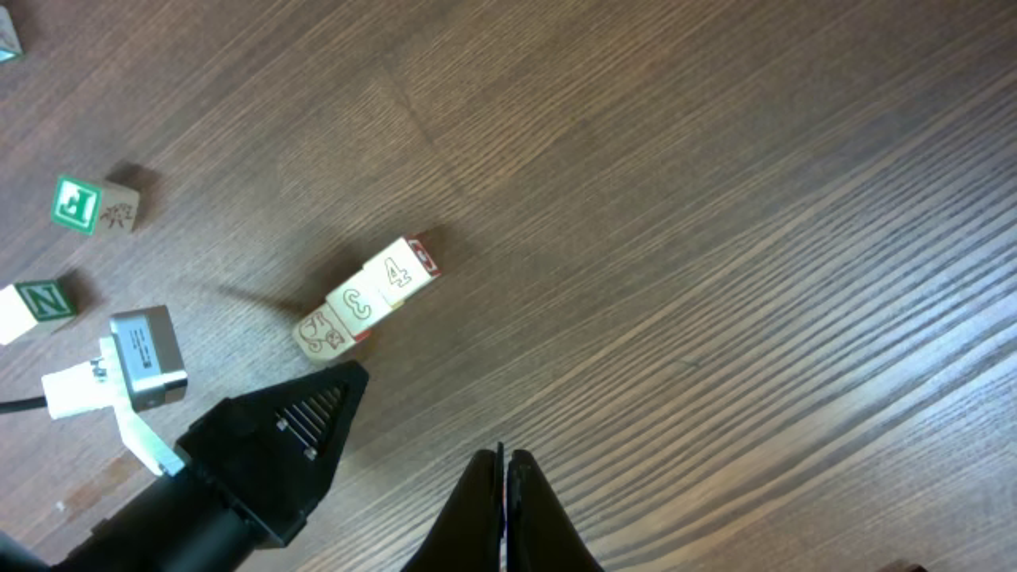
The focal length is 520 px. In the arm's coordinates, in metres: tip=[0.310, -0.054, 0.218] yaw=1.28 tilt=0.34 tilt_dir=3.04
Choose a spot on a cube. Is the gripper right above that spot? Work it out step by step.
Cube: at (92, 205)
Where the gripper would land: (530, 305)
Error right in the picture ~ -0.266 m
Error up in the picture ~ 0.061 m
Picture right, in the arm's axes = (cos(yaw), sin(yaw)) = (cos(1.28), sin(1.28)) = (0.287, 0.958)
Picture up, in the arm's axes = (-sin(yaw), cos(yaw)) = (-0.958, 0.287)
Move = error right * picture right + error up * picture up = -0.266 * (0.287, 0.958) + 0.061 * (-0.958, 0.287) = (-0.135, -0.237) m
Target = tip + move = (0.310, -0.054) + (-0.135, -0.237) = (0.175, -0.291) m
Length of the move = sqrt((-0.135)**2 + (-0.237)**2) = 0.273 m
Lined up (within 0.02 m)? 0.273 >= 0.02, so no
